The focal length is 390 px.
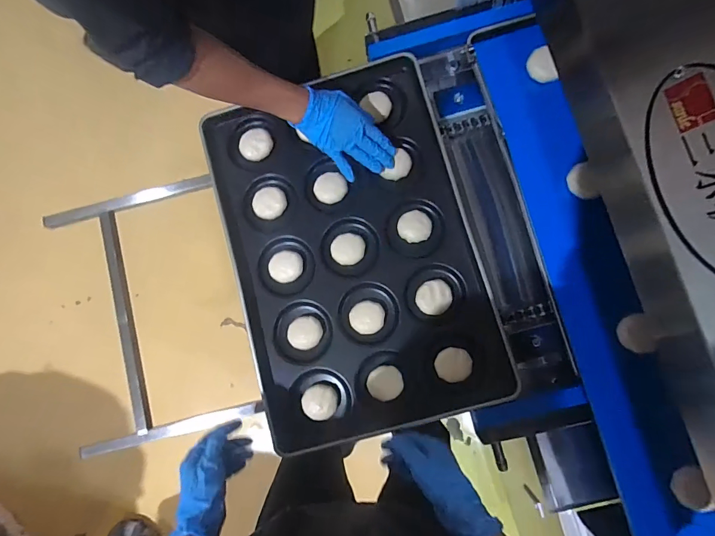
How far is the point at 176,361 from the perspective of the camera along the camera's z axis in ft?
4.23

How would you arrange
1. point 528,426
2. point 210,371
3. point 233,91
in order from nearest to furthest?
point 233,91 → point 528,426 → point 210,371

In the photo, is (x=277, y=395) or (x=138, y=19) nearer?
(x=138, y=19)

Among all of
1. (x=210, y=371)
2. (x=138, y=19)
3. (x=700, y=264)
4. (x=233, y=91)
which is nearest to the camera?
(x=700, y=264)

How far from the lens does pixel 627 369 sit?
1.804ft

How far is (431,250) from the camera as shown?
0.65 m

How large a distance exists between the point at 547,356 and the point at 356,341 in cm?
32.0

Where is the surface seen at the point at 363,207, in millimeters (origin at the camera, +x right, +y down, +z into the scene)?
(10, -105, 667)

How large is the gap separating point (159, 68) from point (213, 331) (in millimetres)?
1055

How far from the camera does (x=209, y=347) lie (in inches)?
52.66

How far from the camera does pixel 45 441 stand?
5.236ft

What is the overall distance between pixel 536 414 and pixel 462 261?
260 mm

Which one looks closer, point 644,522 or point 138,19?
point 138,19

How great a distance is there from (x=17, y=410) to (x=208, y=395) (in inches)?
32.96

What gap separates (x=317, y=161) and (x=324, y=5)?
125.9 cm

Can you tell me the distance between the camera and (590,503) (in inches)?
23.38

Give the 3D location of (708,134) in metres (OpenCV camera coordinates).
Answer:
(0.296, -0.112, 0.326)

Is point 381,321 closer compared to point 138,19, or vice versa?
point 138,19

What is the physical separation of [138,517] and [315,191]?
4.454 feet

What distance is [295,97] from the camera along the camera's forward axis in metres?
0.55

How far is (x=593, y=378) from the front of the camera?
557 millimetres

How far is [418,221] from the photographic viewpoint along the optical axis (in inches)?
25.71

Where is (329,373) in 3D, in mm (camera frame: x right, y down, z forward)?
(-48, 178, 651)
